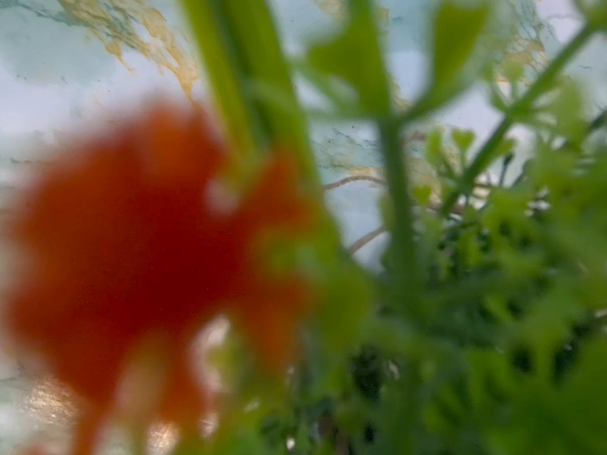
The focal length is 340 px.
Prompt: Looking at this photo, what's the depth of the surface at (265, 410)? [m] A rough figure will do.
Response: ~0.09m

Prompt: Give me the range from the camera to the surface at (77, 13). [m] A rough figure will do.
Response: ~0.12m

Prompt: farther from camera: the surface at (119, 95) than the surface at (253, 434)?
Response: Yep

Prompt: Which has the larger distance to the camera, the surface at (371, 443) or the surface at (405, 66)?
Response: The surface at (405, 66)

